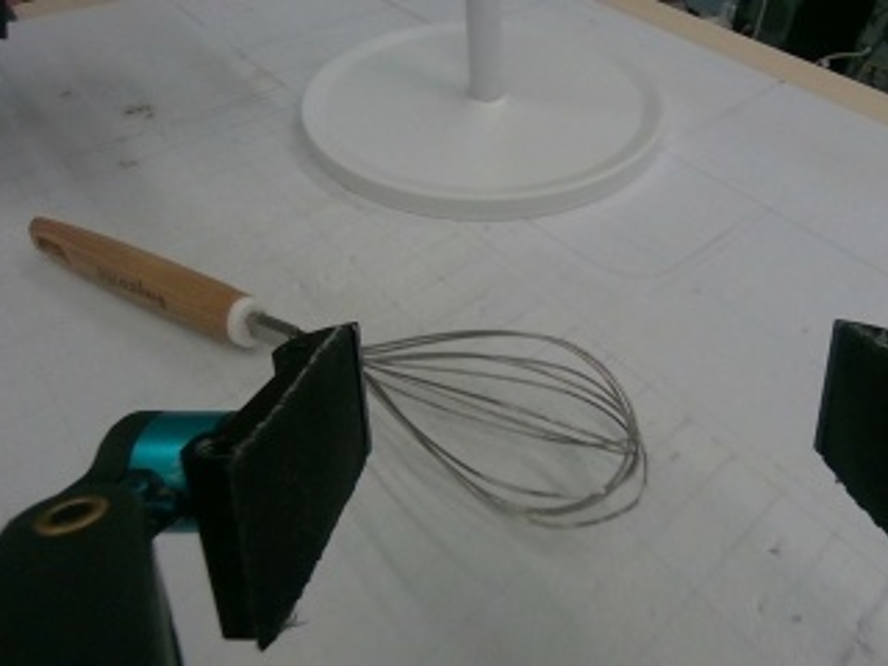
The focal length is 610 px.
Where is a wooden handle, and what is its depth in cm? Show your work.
Location: (173, 289)
Endpoints: (134, 302), (154, 256)
Size in pixels = √((154 - 134)² + (302 - 256)²) = 50 px
Actual size ≈ 2.0 cm
Depth = focal length × actual size / size in pixels = 610 × 2.0 / 50 = 24.4 cm
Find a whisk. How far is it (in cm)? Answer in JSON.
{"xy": [503, 398], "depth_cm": 22.2}
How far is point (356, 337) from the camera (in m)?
0.098
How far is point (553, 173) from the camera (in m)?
0.299
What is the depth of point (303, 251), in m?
0.272
